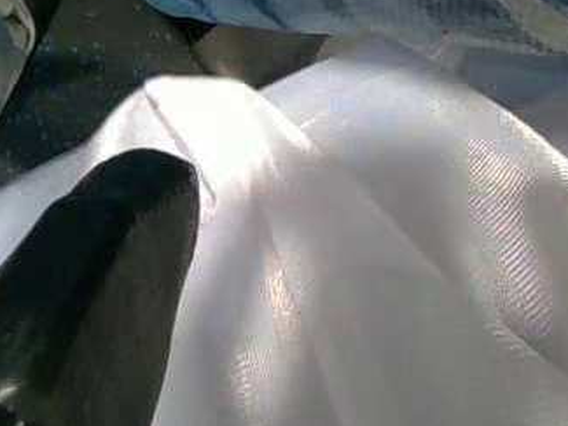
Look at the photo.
(1) What's the distance to the spot at pixel (247, 343) from the camera position? Roughly is fine. Don't use digits.
Solution: Seven inches
(2) Depth-wise, how much farther is the spot at pixel (444, 201) than the spot at pixel (107, 334)? Roughly is fine. Don't use digits.
Solution: Four inches
(3) Let me know how far beyond the spot at pixel (149, 336) the spot at pixel (476, 233) sits along the viewing direction. Roughly is fine. Don't use digits.
Solution: Three inches
(4) Guess how far the spot at pixel (147, 421) is from the lens. Roughly is fine. Don't use digits.
Solution: Three inches
(5) How far is the spot at pixel (444, 201) away from the spot at pixel (147, 421)? Roughly is fine. Don't use digits.
Solution: Four inches
